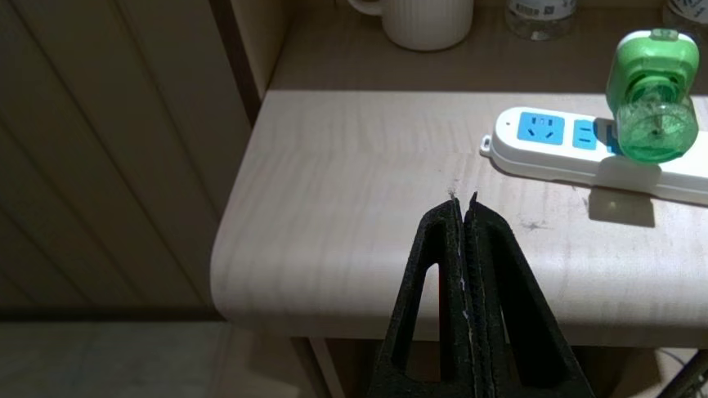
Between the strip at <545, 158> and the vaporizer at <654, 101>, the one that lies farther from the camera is the strip.
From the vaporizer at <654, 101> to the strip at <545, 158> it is 8.6 cm.
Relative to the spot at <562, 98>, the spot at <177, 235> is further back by 57.8 cm.
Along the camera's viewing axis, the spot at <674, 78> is 31.5 cm out.
